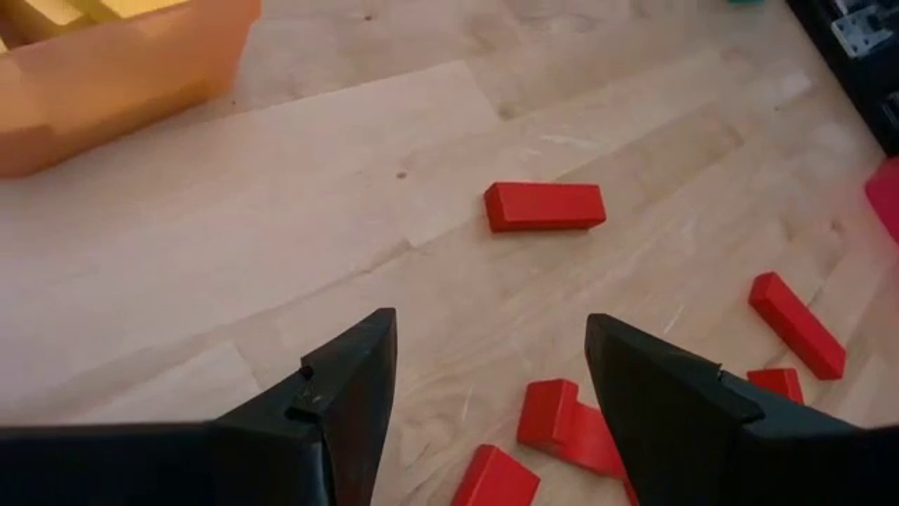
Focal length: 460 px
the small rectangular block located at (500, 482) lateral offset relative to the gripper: right 1 centimetre
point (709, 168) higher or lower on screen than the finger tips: higher
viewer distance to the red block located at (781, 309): 34 centimetres
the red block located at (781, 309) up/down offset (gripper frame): down 10 centimetres
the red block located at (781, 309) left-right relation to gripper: right
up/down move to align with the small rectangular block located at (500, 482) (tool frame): down 11 centimetres
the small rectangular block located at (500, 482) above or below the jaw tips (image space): below
